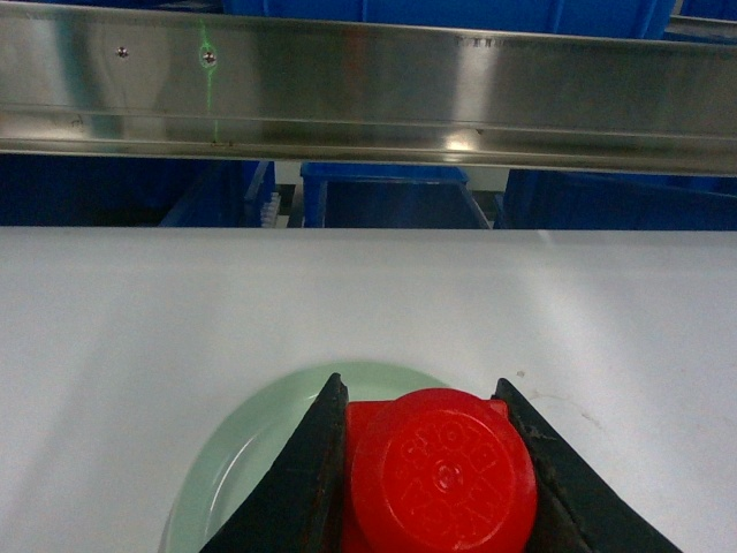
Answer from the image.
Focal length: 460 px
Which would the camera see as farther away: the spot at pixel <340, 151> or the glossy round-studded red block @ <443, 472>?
the spot at pixel <340, 151>
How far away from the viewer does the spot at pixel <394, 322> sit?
354mm
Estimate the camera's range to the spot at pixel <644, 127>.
362mm
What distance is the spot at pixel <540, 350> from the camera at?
343mm
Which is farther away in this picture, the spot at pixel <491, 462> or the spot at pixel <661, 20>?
the spot at pixel <661, 20>
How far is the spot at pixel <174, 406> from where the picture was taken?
288mm
